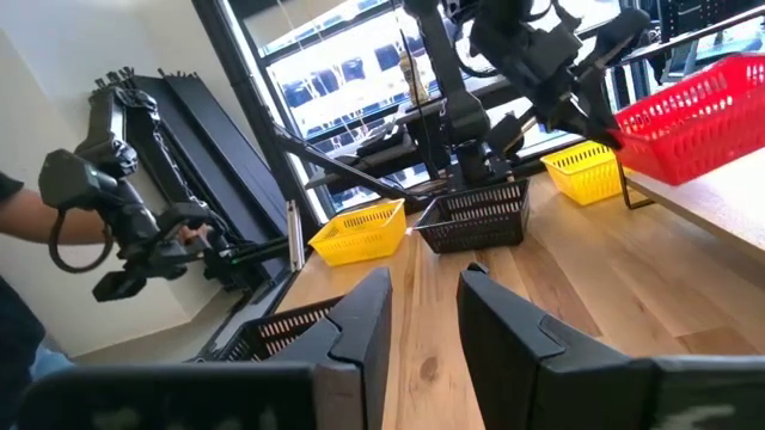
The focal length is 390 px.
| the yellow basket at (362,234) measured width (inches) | 6 |
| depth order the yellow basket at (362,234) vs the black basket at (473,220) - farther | yellow basket |
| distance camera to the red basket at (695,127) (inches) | 14 |
